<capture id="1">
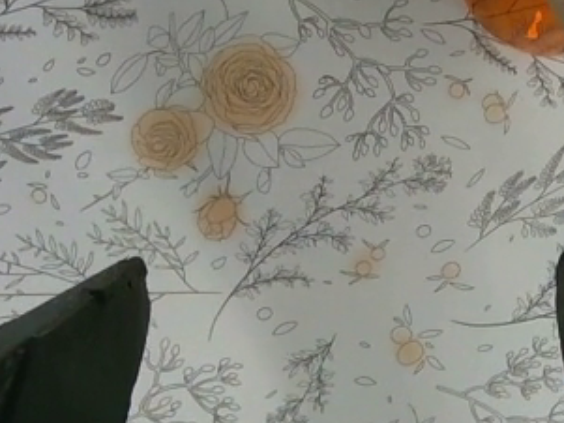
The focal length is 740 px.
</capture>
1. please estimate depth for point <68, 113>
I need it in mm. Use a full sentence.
Point <68, 113> is at a depth of 308 mm.
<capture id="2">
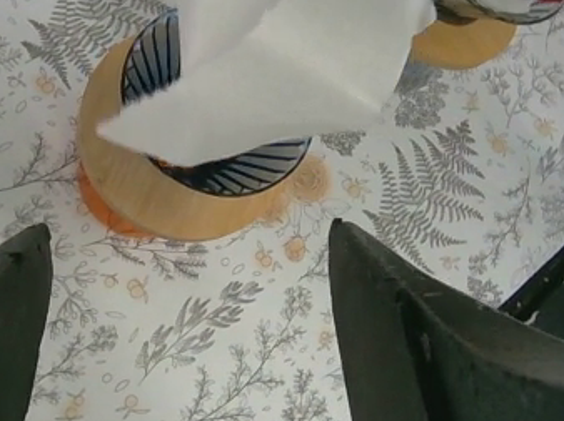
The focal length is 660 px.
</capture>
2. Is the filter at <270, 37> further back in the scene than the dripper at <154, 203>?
No
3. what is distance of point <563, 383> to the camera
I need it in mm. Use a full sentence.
Relative to the camera, point <563, 383> sits at a depth of 68 mm.
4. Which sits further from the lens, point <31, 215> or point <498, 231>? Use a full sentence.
Of point <498, 231> and point <31, 215>, the one with the larger depth is point <498, 231>.
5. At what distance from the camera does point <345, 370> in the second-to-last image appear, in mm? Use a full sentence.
From where the picture was taken, point <345, 370> in the second-to-last image is about 335 mm away.
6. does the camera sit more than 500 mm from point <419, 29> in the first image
No
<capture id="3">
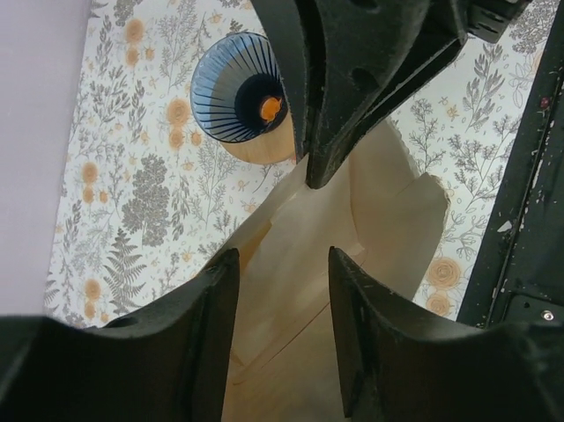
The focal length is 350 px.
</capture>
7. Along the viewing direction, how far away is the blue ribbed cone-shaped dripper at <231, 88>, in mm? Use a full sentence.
Seen from the camera, the blue ribbed cone-shaped dripper at <231, 88> lies at a depth of 341 mm.
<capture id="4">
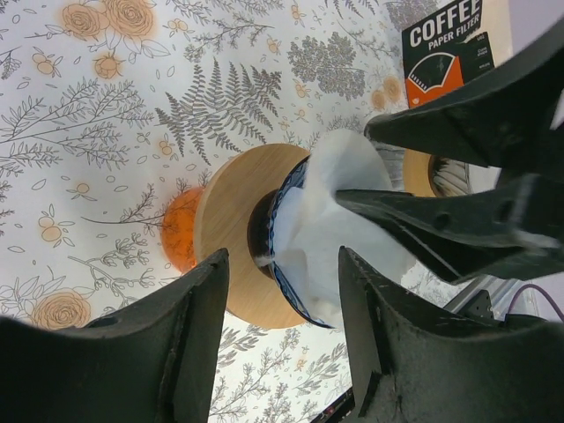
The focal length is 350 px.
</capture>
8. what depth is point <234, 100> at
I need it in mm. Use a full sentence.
Point <234, 100> lies at roughly 364 mm from the camera.
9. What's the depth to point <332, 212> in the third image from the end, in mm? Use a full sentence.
The estimated depth of point <332, 212> in the third image from the end from the camera is 530 mm.
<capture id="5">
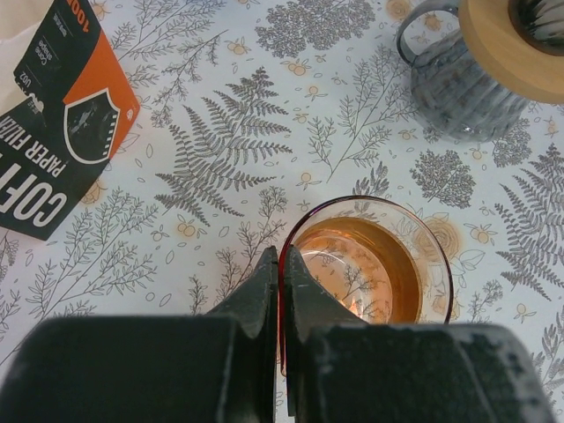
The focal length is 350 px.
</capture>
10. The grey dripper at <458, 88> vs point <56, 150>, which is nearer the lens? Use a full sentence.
Measured from the camera, the closer of the grey dripper at <458, 88> and point <56, 150> is point <56, 150>.
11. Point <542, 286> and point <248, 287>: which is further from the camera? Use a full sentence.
Out of point <542, 286> and point <248, 287>, the one further from the camera is point <542, 286>.
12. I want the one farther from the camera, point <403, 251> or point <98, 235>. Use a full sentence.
From the camera's viewpoint, the farther of point <403, 251> and point <98, 235> is point <98, 235>.
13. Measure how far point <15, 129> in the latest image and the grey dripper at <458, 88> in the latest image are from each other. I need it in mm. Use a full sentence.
Point <15, 129> in the latest image and the grey dripper at <458, 88> in the latest image are 303 mm apart.
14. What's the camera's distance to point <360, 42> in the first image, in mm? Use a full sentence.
Point <360, 42> in the first image sits 307 mm from the camera.
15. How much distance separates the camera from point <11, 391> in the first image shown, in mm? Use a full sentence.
The range from the camera to point <11, 391> in the first image shown is 96 mm.
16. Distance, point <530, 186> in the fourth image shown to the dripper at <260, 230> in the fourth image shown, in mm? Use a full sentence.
Measured in 3D, the distance from point <530, 186> in the fourth image shown to the dripper at <260, 230> in the fourth image shown is 138 mm.
